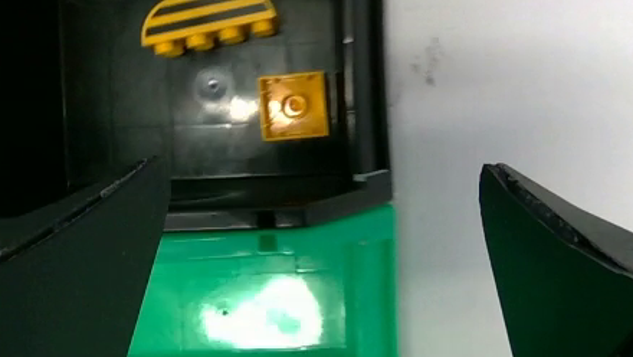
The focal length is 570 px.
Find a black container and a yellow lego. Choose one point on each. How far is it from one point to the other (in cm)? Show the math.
Black container: at (56, 94), depth ≈ 28.7 cm
Yellow lego: at (226, 13), depth ≈ 26.3 cm
Difference in the image plane ≈ 9.9 cm
Depth difference = 28.7 − 26.3 = 2.4 cm
Straight-line distance = √(difference in the image plane² + depth difference²) = √(9.9² + 2.4²) = 10.2 cm
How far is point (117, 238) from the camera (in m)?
0.118
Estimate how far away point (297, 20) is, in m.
0.296
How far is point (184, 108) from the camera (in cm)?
29.5
